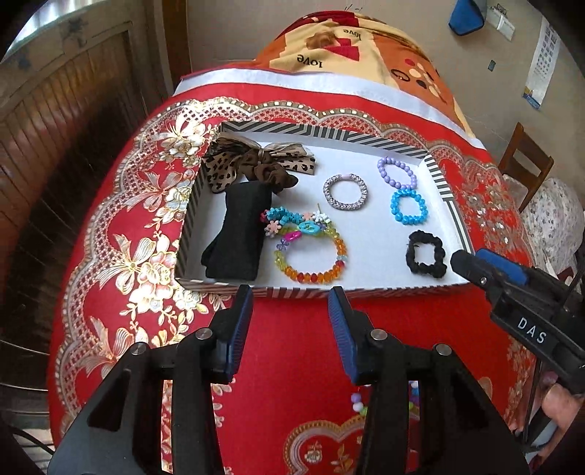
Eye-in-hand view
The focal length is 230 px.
Give an estimate of the distance between the red floral cloth at (x=139, y=256) and the black cloth at (x=238, y=234). Give it in m.
=> 0.121
Give an estimate of the distance between the black scrunchie at (x=426, y=258) and the surface at (x=420, y=247). Give it in m.
=> 0.015
Give an estimate of the distance between the striped-rimmed tray at (x=322, y=132) and the surface at (x=418, y=303). Give it in m.
=> 0.253
Give an estimate of the distance between the surface at (x=193, y=284) and the surface at (x=336, y=182). Give it in m.
=> 0.209
Give an estimate of the distance between the surface at (x=166, y=327) and the surface at (x=361, y=171). Give it in m.
=> 0.304
distance camera the black cloth at (x=238, y=234)
Give it in m.
=> 0.191
